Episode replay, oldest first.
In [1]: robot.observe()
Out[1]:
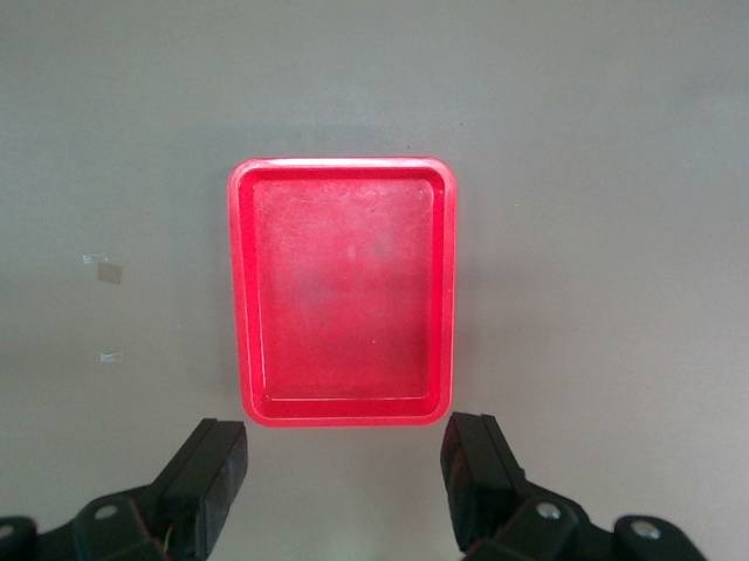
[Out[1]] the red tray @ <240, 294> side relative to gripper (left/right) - left
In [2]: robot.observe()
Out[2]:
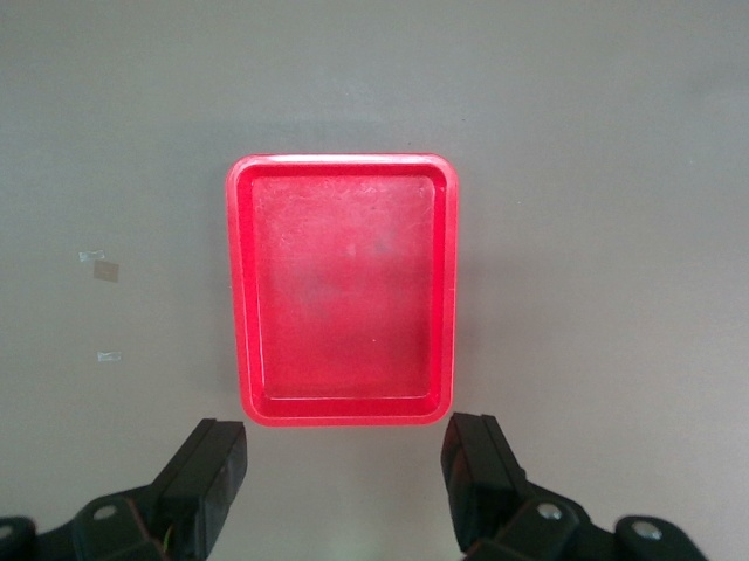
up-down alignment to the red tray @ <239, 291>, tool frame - up by 5 millimeters
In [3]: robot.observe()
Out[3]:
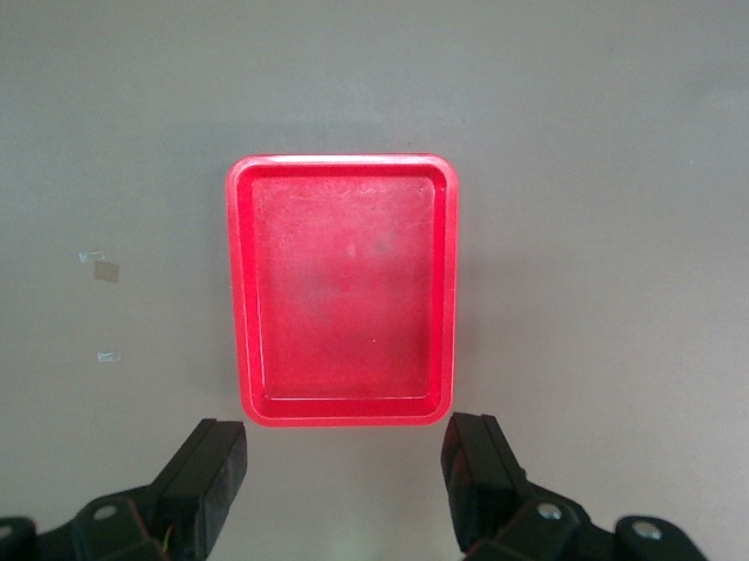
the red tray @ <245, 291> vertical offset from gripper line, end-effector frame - up by 4 millimeters
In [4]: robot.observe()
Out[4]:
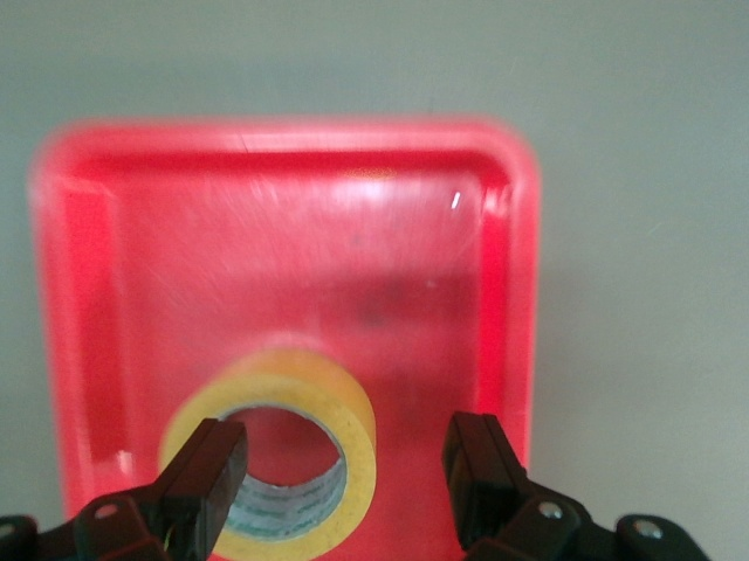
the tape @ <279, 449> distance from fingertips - 136 millimeters
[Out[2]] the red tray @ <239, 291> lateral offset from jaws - left by 151 millimeters
